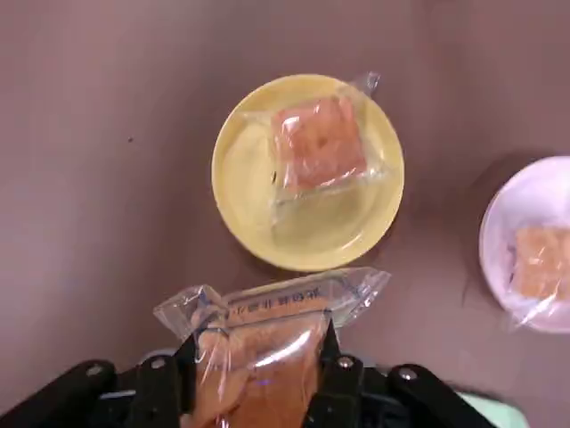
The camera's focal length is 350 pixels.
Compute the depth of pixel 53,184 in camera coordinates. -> About 32cm.
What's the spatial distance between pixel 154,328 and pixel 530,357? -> I get 40cm.
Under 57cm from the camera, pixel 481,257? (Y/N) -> Y
